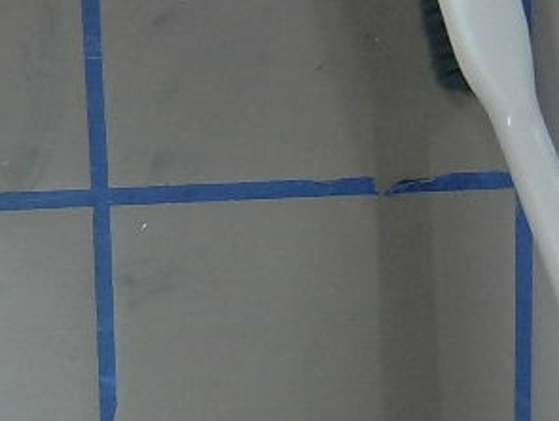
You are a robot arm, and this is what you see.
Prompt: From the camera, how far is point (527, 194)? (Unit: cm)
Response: 44.3 cm.

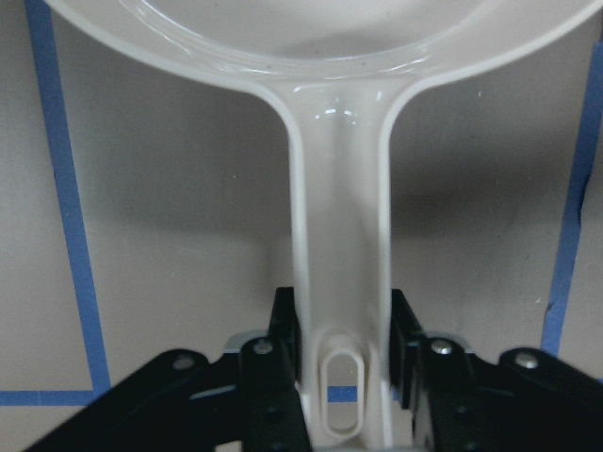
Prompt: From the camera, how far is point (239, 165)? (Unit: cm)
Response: 20.6 cm.

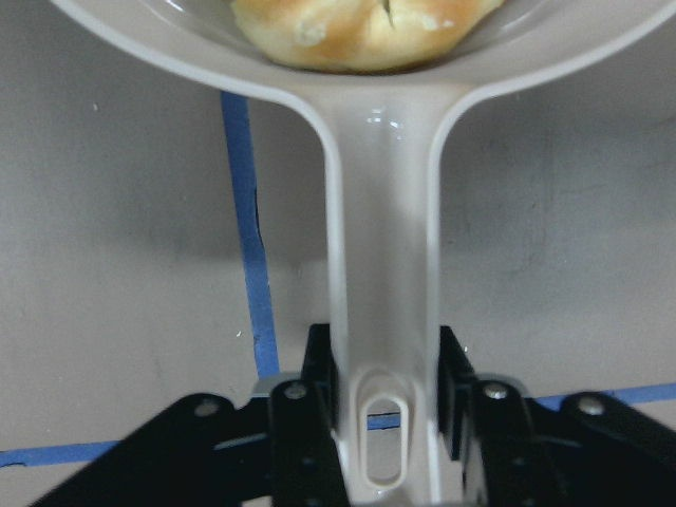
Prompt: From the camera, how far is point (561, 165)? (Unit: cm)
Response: 21.5 cm.

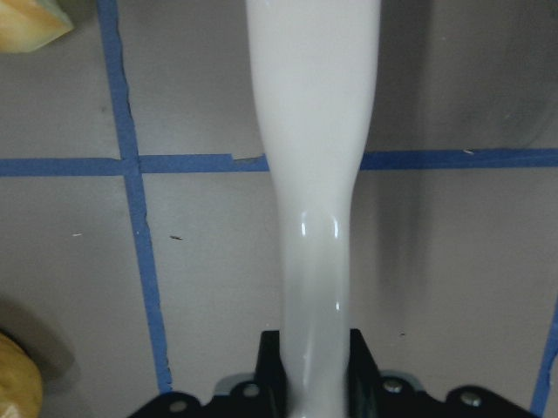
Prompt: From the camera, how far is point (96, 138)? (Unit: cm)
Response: 21.1 cm.

